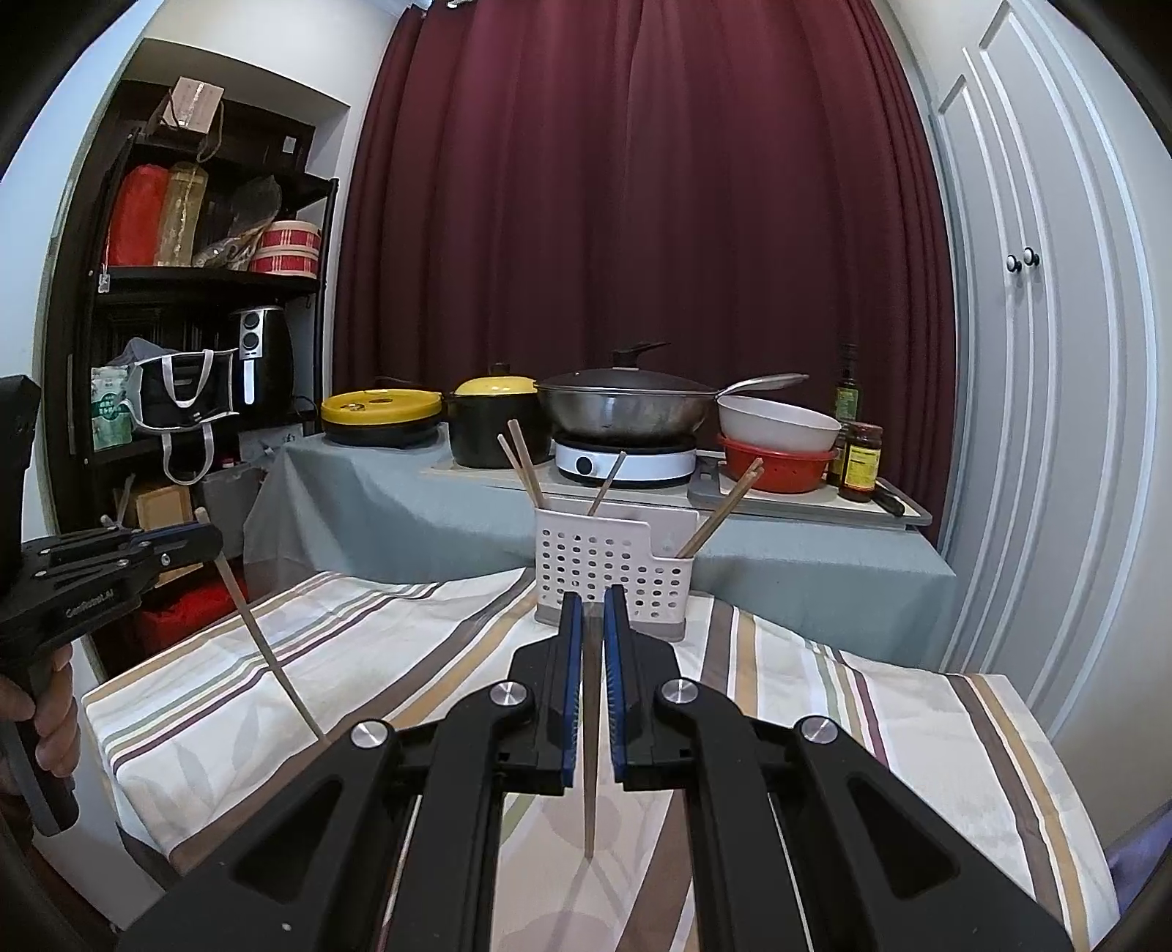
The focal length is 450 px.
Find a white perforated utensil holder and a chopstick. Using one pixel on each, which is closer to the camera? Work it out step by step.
White perforated utensil holder: at (628, 543), depth ≈ 49.0 cm
Chopstick: at (754, 471), depth ≈ 40.6 cm
Comparison: 40.6 < 49.0
Closer to the camera: chopstick
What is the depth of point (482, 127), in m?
1.014
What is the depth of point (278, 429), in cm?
105.3
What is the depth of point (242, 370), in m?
0.854
